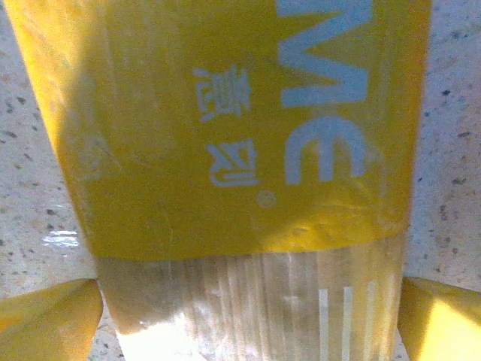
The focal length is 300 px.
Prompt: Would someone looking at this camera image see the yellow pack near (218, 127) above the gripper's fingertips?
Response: Yes.

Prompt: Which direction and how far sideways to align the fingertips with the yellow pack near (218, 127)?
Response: Left by 0.6 centimetres.

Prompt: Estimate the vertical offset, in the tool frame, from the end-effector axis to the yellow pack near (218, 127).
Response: Up by 5.6 centimetres.

